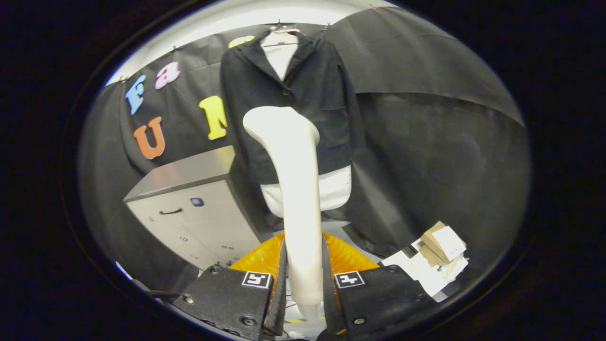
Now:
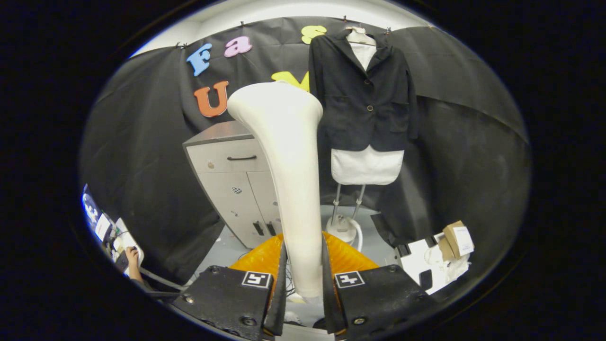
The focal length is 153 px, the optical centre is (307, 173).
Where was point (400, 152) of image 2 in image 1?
[346, 169]
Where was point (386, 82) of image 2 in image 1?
[311, 86]
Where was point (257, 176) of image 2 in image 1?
[193, 226]
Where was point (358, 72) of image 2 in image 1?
[273, 83]
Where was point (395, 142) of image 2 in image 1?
[336, 158]
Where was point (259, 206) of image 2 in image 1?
[210, 249]
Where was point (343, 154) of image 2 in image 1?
[274, 188]
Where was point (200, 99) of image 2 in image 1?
[140, 140]
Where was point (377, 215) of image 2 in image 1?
[348, 225]
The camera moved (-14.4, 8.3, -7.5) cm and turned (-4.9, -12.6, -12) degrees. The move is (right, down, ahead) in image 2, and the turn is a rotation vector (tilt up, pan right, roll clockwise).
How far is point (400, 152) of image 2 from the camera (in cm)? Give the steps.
Match in image 1: (346, 169)
Lens distortion: too large to triangulate
Depth ≈ 55.3 cm
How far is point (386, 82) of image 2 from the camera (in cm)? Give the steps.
Match in image 1: (311, 86)
Lens distortion: too large to triangulate
Depth ≈ 42.0 cm
